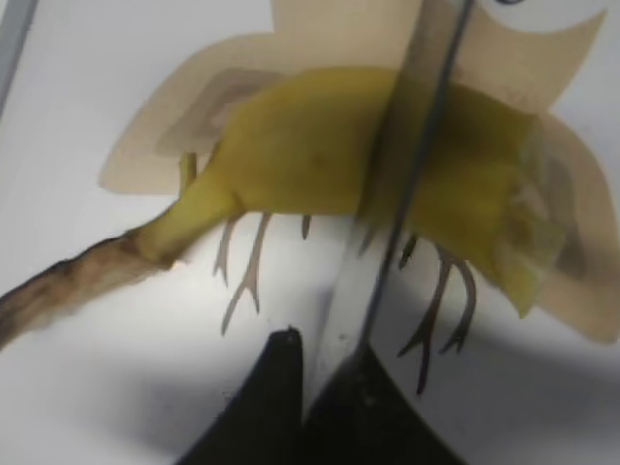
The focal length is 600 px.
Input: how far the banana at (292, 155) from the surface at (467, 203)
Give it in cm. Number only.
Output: 4.1
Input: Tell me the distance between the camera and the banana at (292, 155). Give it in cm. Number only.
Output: 13.5
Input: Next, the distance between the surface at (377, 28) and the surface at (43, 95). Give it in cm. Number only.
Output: 9.0
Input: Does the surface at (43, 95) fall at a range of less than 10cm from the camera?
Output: no
